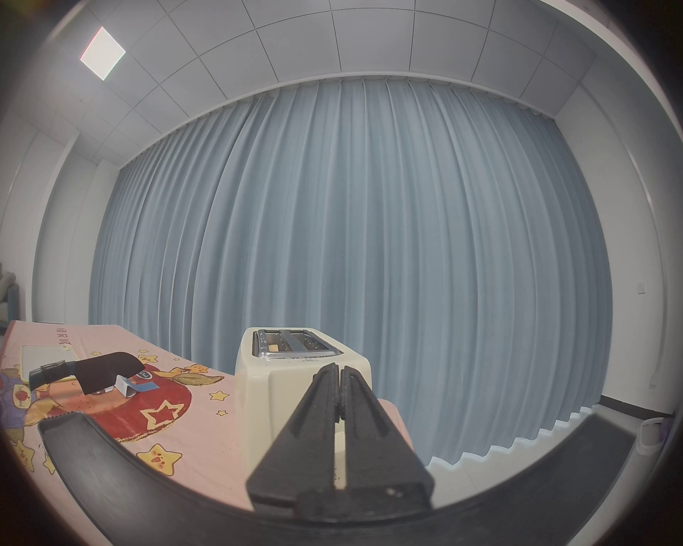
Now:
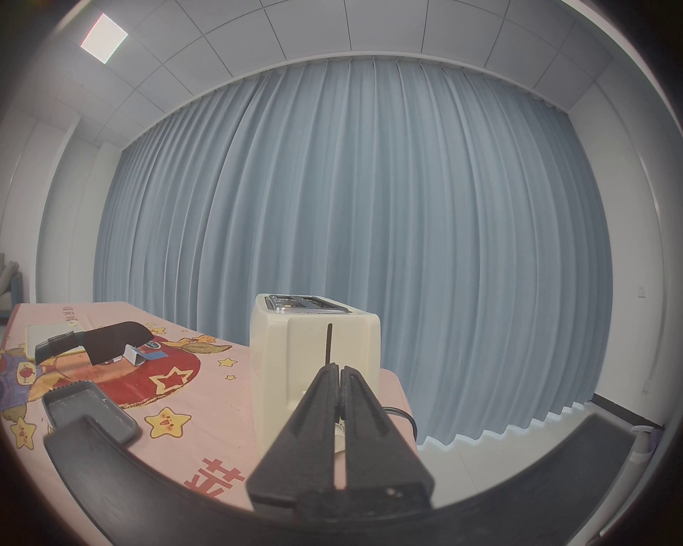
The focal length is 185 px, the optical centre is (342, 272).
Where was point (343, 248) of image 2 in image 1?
[337, 271]
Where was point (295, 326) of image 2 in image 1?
[277, 380]
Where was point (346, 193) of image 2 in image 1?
[339, 214]
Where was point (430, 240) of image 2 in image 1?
[426, 258]
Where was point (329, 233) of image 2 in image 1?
[323, 255]
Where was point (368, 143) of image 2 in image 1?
[360, 164]
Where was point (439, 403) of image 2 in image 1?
[442, 424]
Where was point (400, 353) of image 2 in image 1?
[400, 375]
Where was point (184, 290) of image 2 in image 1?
[179, 313]
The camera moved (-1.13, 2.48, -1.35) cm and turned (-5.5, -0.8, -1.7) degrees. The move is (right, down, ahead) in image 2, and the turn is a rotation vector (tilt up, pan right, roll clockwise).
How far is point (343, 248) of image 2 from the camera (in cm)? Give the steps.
Match in image 1: (337, 271)
Lens distortion: small
Without the rotation = (337, 271) rotated by (5.5, 0.8, 1.7) degrees = (340, 253)
Disparity in y = 253 - 248 = 5 px, too small to triangulate
Estimated depth ≈ 83.8 cm
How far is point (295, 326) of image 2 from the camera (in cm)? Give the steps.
Match in image 1: (277, 380)
Lens distortion: too large to triangulate
Estimated depth ≈ 14.7 cm
